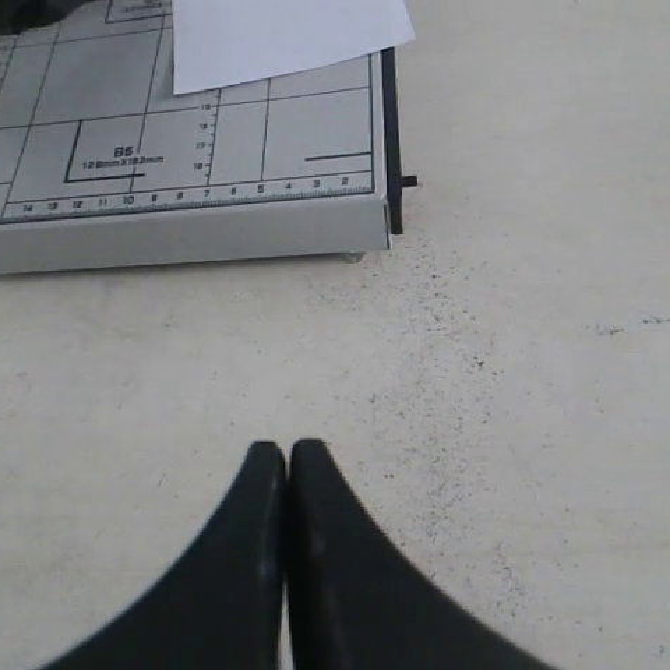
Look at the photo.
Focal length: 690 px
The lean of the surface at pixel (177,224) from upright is 3 deg.
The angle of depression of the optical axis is 61 deg.
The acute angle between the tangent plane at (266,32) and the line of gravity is 90 deg.
